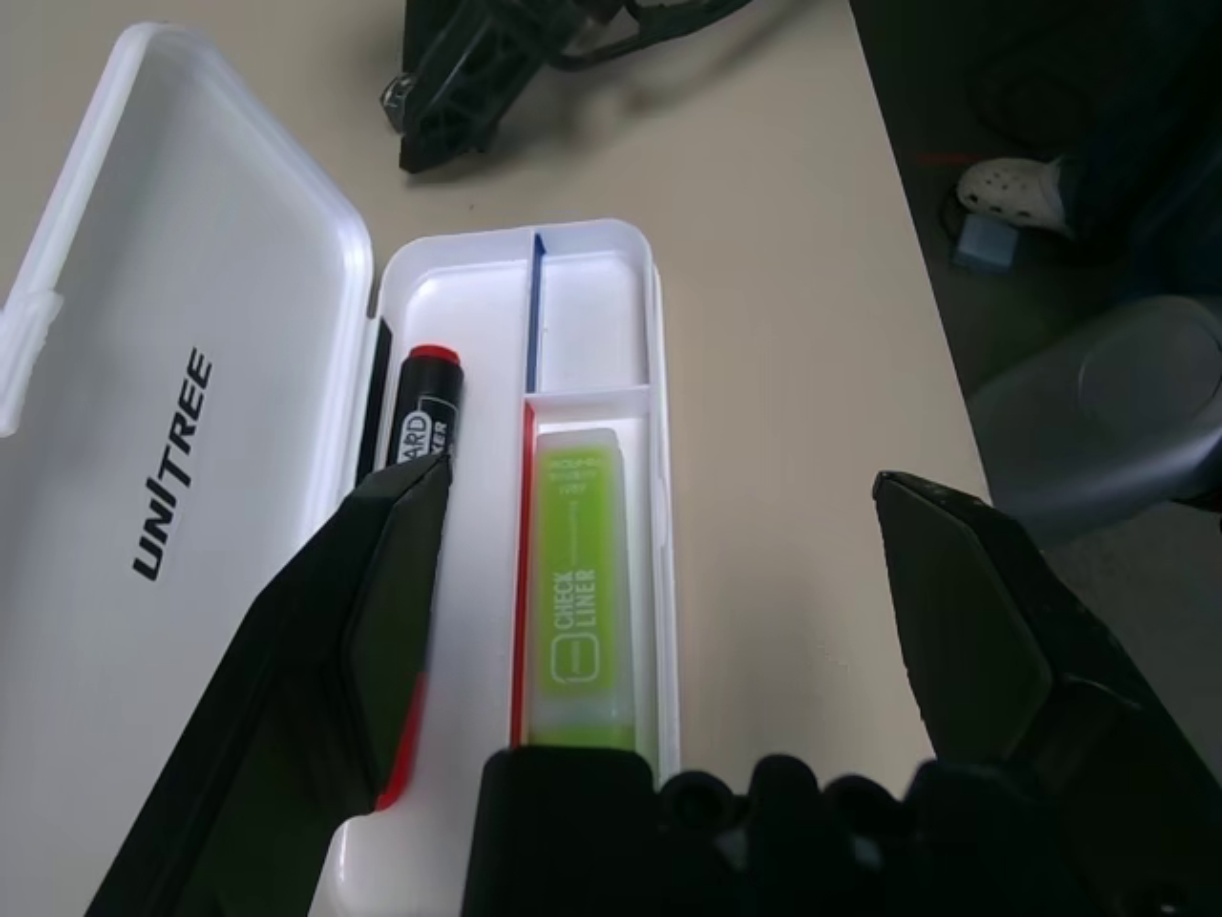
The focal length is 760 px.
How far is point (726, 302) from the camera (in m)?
0.240
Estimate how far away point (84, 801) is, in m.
0.136
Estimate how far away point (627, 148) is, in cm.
27.4
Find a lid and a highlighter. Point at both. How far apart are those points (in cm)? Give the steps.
Lid: pixel (172, 383), depth ≈ 16.6 cm
Highlighter: pixel (590, 591), depth ≈ 18.5 cm
Offset across the image ≈ 10.4 cm
Depth offset = 18.5 - 16.6 = 1.9 cm
Total distance = sqrt(offset across the image^2 + depth offset^2) = sqrt(10.4^2 + 1.9^2) = 10.6 cm
